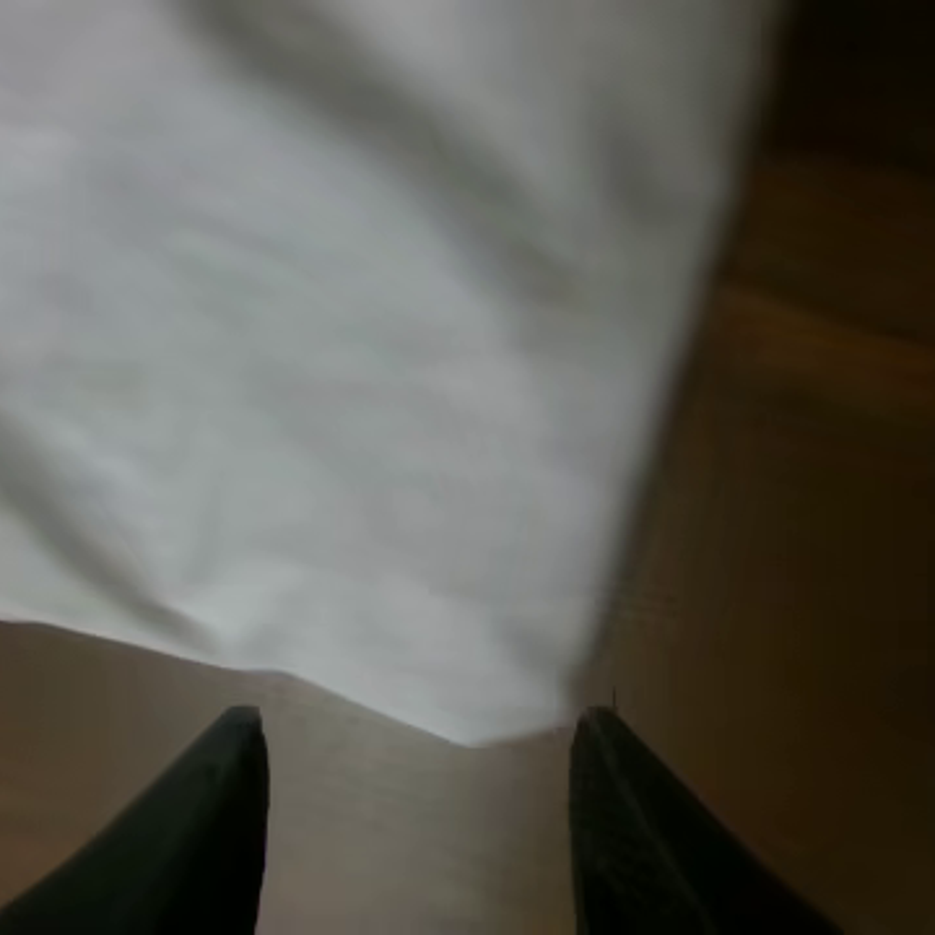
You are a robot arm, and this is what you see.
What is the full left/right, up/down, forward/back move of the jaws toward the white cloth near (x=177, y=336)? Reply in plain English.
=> The move is 55 mm to the left, 19 mm up and 111 mm forward.
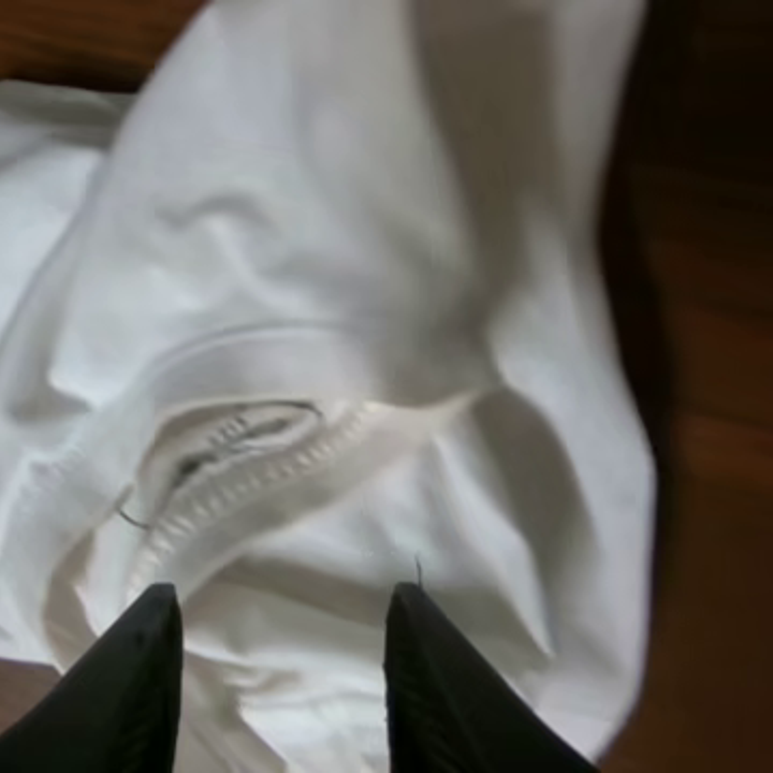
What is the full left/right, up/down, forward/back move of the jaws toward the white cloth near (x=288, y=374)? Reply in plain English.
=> The move is 0 mm to the right, 8 mm up and 71 mm forward.
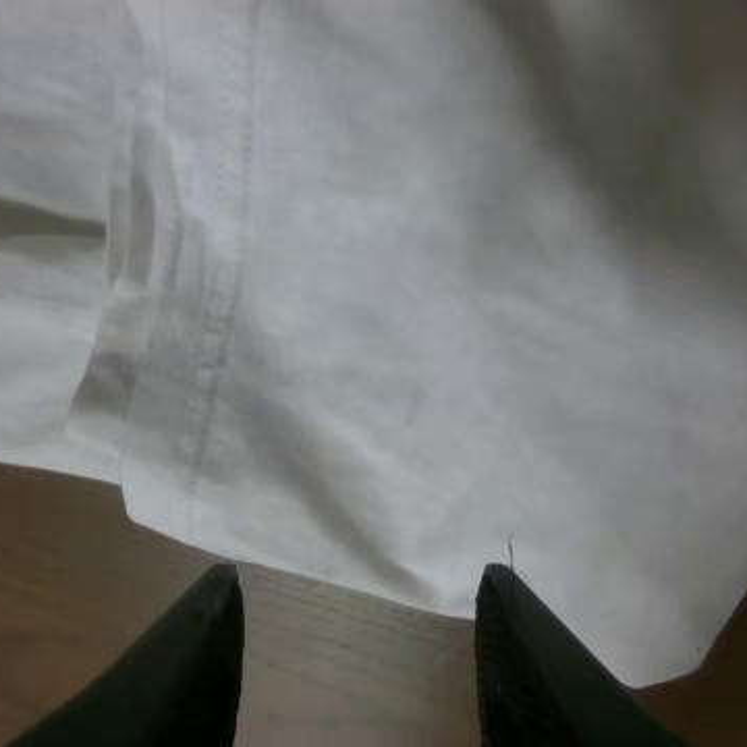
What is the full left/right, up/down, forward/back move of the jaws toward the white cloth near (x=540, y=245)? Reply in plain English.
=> The move is 42 mm to the right, 31 mm up and 88 mm forward.
